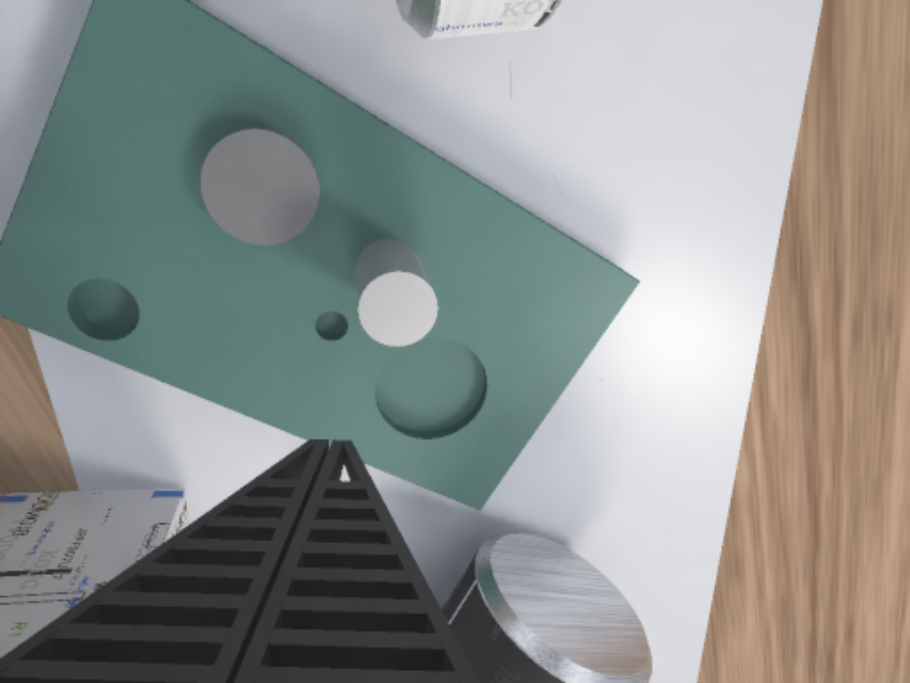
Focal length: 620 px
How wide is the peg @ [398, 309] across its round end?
approx. 0.021 m
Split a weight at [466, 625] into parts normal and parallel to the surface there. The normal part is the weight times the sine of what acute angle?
approx. 11 deg
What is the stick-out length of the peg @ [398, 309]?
approx. 0.036 m
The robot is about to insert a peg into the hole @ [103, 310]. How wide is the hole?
approx. 0.020 m
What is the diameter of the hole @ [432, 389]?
approx. 0.039 m
